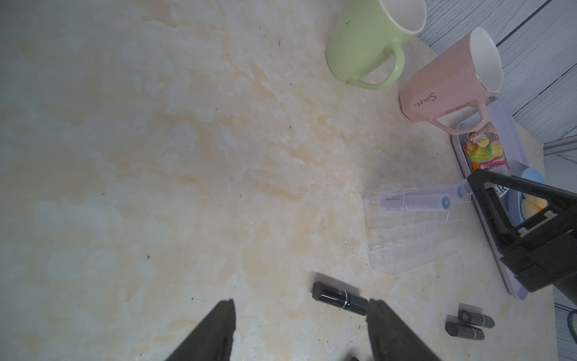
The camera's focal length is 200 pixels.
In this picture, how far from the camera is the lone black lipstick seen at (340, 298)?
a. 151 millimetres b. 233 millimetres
b.
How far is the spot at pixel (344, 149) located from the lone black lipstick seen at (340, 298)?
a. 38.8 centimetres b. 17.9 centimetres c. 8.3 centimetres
b.
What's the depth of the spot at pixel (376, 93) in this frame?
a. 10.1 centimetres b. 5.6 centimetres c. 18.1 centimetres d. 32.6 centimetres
d.
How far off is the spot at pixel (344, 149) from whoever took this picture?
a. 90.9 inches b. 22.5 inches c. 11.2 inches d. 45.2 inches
c.
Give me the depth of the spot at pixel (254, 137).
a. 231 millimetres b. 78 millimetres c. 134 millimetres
a.
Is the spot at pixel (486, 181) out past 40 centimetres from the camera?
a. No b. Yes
a.
